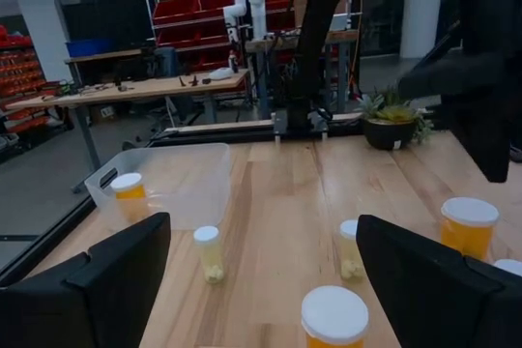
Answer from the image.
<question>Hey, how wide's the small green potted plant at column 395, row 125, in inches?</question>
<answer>4 inches</answer>
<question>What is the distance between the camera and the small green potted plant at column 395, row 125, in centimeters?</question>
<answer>58 centimeters</answer>
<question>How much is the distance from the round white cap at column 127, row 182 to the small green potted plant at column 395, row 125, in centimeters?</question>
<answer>48 centimeters</answer>
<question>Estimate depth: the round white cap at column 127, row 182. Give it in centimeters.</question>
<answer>45 centimeters</answer>
